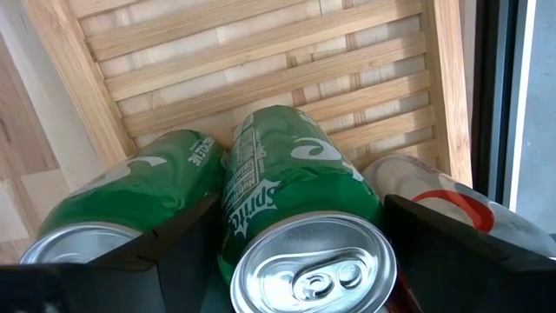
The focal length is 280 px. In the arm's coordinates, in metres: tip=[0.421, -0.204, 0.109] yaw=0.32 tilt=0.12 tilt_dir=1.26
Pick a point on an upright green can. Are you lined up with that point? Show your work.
Upright green can: pixel (299, 227)
Going straight down, the gripper lands at: (310, 204)
Error right in the picture: about -0.009 m
Error up in the picture: about 0.006 m, ignoring height (the point only appears below the landing spot because of the viewpoint)
Picture right, in the arm's axes = (cos(yaw), sin(yaw)) = (cos(0.32), sin(0.32)) = (0.949, 0.315)
Picture up, in the arm's axes = (-sin(yaw), cos(yaw)) = (-0.315, 0.949)
Move = error right * picture right + error up * picture up = -0.009 * (0.949, 0.315) + 0.006 * (-0.315, 0.949) = (-0.010, 0.003) m
New position = tip + move = (0.421, -0.204) + (-0.010, 0.003) = (0.411, -0.201) m
Length of the move = sqrt((-0.010)^2 + 0.003^2) = 0.010 m
Lined up (within 0.02 m)? 0.010 < 0.02, so yes
